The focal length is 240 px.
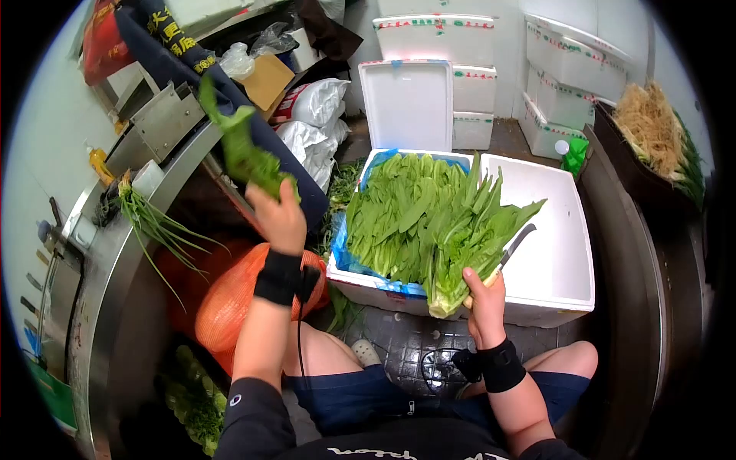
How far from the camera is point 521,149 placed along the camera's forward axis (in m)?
1.23

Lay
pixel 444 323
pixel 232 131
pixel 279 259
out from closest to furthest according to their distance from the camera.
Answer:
pixel 232 131
pixel 279 259
pixel 444 323

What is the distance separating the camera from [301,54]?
94.5 cm

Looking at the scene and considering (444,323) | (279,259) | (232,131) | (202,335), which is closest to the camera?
(232,131)

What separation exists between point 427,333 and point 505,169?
2.411ft

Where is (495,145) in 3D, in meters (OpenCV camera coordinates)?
(0.881, -0.553, 1.290)

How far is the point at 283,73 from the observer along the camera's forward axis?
0.69 m

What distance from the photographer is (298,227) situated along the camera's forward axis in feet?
1.12

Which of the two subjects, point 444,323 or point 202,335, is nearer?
point 202,335

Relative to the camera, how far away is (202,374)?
0.62 metres

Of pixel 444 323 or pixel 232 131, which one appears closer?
pixel 232 131

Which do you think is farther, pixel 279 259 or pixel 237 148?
pixel 279 259

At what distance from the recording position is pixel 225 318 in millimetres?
514

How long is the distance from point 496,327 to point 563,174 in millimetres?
843

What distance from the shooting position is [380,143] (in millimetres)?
1261

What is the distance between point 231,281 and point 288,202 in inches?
15.85

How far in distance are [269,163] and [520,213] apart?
0.47m

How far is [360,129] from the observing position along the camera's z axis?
1.60 meters

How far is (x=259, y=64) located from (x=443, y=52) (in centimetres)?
80.0

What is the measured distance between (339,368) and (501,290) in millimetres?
355

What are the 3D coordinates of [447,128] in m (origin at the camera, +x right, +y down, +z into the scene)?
(0.450, -0.528, 1.089)

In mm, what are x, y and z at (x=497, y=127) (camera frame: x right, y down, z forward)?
(999, -750, 1398)

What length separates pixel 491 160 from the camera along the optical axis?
80.2 cm
